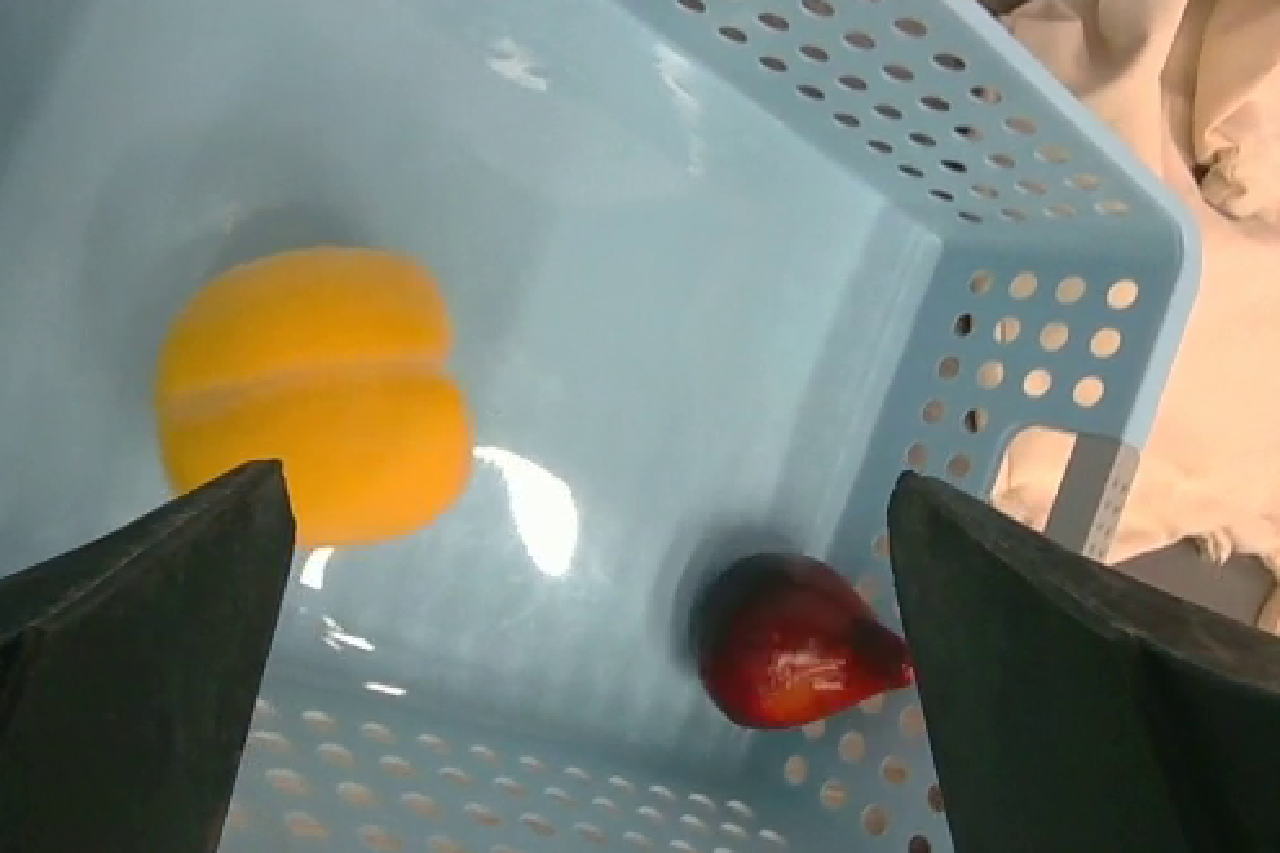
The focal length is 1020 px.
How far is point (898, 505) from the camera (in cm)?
14.7
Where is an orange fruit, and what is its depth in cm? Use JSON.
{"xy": [306, 358], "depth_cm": 18.8}
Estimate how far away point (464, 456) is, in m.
0.209
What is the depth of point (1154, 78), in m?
0.302
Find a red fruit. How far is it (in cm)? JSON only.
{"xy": [789, 642], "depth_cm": 27.1}
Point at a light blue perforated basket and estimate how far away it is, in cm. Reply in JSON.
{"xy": [541, 21], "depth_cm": 25.6}
